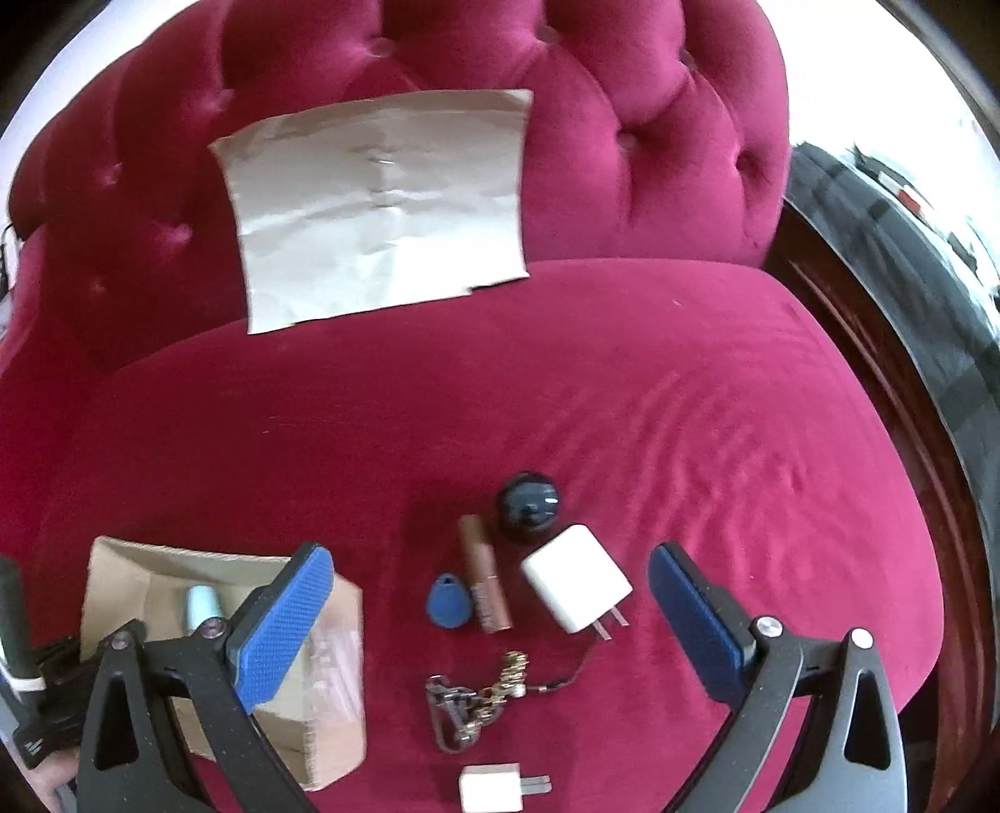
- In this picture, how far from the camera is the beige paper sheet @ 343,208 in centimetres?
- 33.2 cm.
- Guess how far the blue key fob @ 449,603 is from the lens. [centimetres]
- 21.5 cm.
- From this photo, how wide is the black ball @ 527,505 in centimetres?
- 4.2 cm.
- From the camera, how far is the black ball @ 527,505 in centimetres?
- 21.2 cm.
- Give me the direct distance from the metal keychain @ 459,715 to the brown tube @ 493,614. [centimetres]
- 6.6 cm.
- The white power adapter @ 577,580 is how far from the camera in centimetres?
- 20.0 cm.
